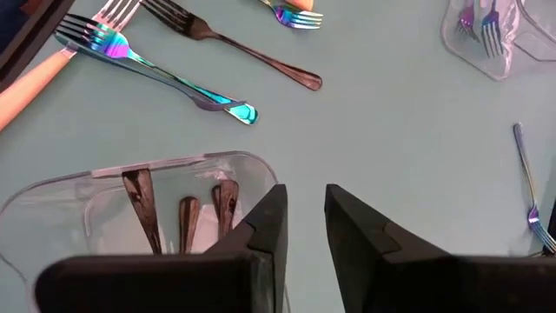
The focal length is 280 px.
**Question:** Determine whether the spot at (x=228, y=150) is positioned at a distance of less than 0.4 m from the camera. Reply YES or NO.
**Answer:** YES.

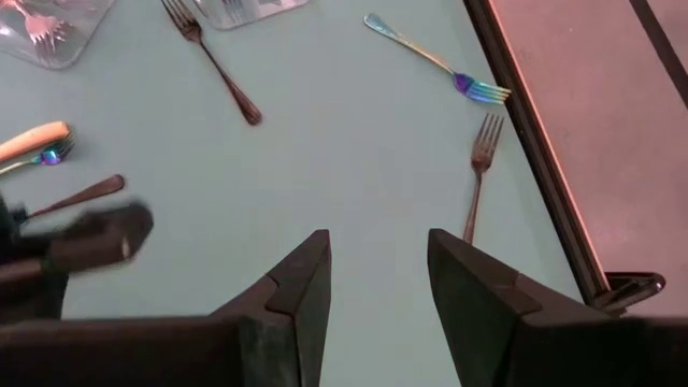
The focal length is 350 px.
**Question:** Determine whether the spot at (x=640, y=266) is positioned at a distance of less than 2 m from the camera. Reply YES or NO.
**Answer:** YES.

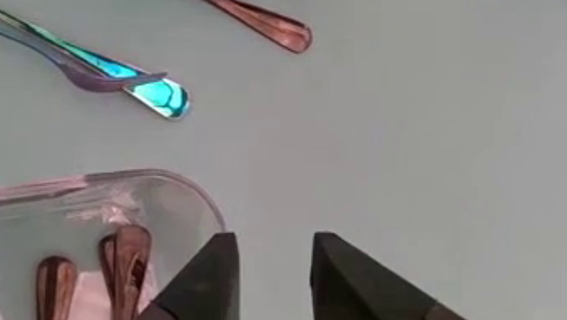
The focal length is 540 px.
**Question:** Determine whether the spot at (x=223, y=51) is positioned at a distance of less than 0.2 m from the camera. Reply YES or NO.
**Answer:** NO.

